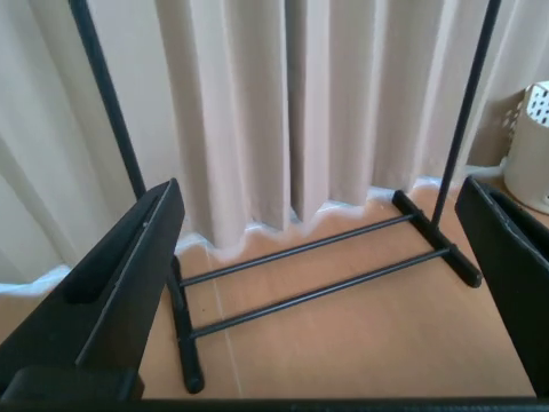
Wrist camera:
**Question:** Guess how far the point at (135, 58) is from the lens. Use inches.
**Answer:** 31.2 in

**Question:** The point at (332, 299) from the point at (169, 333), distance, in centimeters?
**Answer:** 42.2 cm

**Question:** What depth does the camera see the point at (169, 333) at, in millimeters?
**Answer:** 949 mm

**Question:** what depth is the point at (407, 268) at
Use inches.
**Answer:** 41.4 in

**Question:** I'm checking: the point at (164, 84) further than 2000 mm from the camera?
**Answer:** no

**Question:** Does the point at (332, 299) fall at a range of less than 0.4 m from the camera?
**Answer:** no

